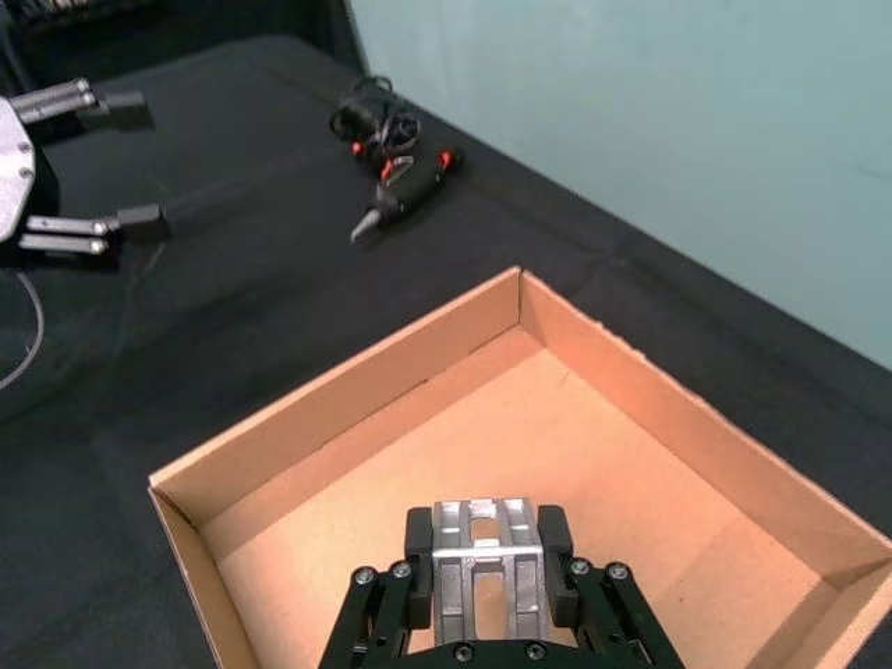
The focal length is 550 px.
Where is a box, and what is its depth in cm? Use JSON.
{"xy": [503, 396], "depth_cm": 28.6}
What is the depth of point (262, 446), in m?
0.246
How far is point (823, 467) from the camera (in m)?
0.249
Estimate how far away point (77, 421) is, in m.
0.293
